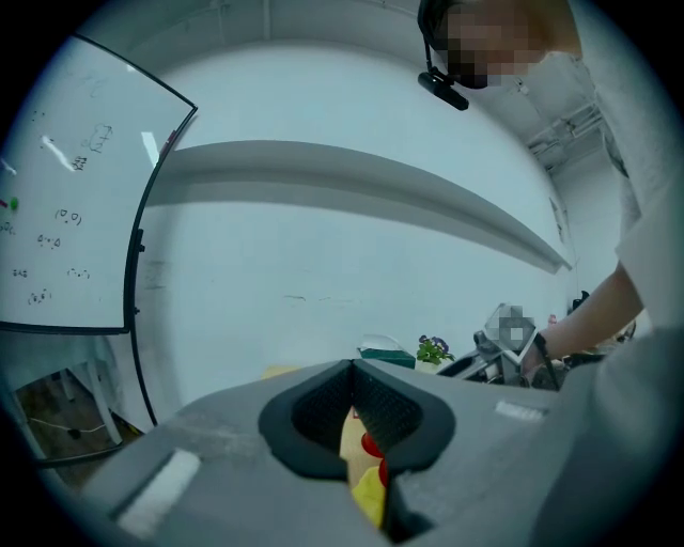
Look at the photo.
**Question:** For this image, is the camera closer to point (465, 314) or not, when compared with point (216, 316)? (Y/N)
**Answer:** N

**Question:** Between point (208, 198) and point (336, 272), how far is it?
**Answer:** 60.3 centimetres

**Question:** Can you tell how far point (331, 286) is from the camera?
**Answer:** 56.2 centimetres

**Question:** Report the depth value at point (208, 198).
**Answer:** 49.1 centimetres

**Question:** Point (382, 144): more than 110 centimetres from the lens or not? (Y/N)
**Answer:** N

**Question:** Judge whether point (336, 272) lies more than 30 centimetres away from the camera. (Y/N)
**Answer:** Y

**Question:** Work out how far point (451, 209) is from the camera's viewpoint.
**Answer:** 70.3 centimetres

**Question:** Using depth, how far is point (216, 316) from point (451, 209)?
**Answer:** 113.4 centimetres

